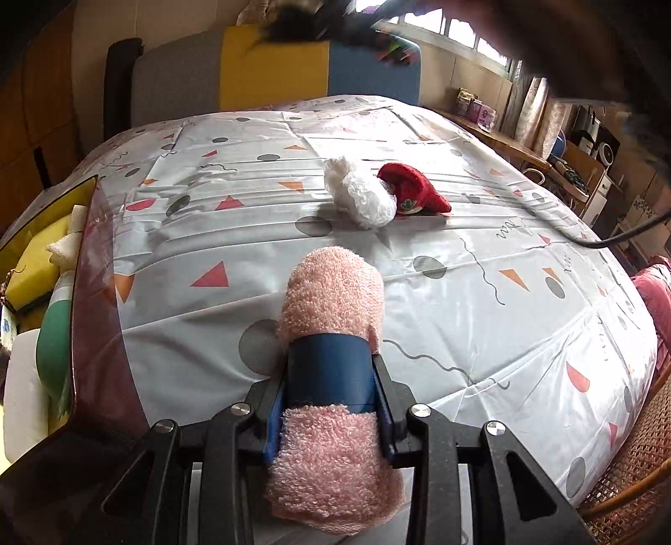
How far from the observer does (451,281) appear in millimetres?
184

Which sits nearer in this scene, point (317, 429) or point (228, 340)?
point (317, 429)

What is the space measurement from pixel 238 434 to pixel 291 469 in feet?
0.063

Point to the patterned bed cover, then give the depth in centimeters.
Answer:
(461, 318), 15.9 centimeters

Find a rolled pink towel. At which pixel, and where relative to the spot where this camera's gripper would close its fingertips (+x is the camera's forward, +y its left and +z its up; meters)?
(335, 293), offset (-0.021, -0.003, 0.034)

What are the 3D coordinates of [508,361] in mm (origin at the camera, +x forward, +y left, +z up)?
(137, -118, -45)

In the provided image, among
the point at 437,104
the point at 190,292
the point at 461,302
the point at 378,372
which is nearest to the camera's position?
the point at 378,372

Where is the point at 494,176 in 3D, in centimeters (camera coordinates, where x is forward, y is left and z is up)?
(39.5, -32.4, 23.0)

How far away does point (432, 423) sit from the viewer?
0.067m

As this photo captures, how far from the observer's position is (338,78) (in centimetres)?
67.6

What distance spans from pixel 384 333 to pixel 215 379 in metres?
0.095

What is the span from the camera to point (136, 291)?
145 mm

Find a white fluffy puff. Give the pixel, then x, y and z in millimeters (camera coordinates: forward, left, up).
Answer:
(363, 196), at (174, -24, 68)

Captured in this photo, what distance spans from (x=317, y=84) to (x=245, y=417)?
978mm

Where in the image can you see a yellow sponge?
(37, 264)

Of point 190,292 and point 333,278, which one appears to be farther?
point 190,292

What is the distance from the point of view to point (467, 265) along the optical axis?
0.200 m

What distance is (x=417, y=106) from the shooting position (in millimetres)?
785

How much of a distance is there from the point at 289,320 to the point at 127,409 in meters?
0.100

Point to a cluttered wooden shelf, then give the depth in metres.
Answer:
(503, 143), 0.703 metres

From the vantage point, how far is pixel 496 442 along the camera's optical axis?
2.15 inches

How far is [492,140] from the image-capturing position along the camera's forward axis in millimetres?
693

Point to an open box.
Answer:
(84, 268)
